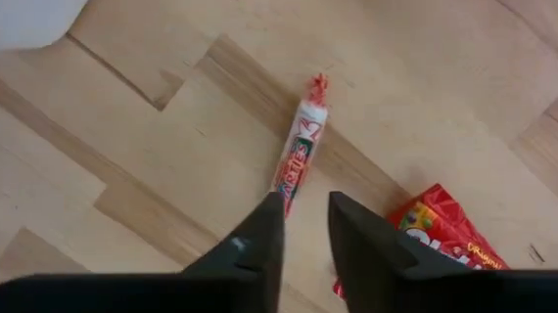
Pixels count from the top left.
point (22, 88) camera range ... 13.8cm
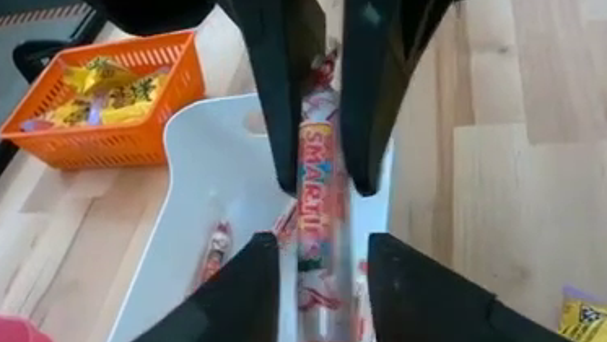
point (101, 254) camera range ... 37.1cm
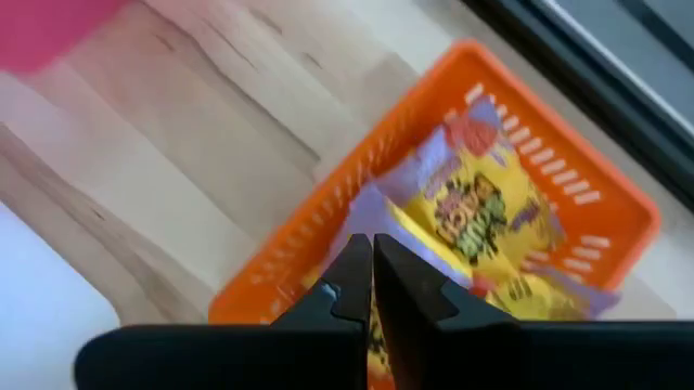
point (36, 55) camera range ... 17.9cm
